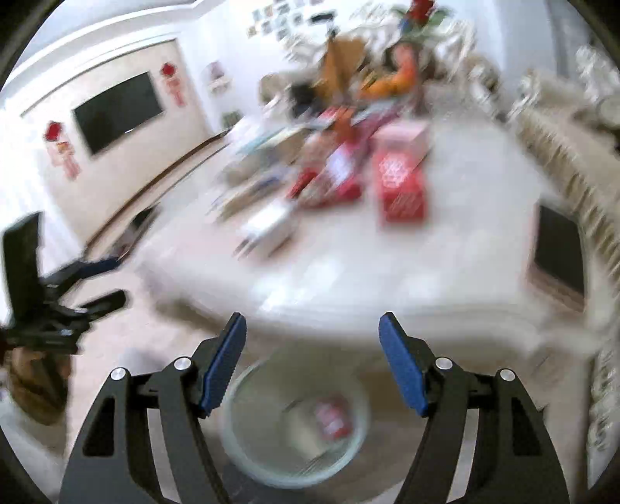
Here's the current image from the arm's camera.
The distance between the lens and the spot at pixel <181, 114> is 262cm.
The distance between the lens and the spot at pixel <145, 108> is 207cm.
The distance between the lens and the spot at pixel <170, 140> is 262cm.
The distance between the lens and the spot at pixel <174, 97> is 240cm.
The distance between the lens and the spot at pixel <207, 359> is 7cm.
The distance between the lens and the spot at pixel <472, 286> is 14cm.
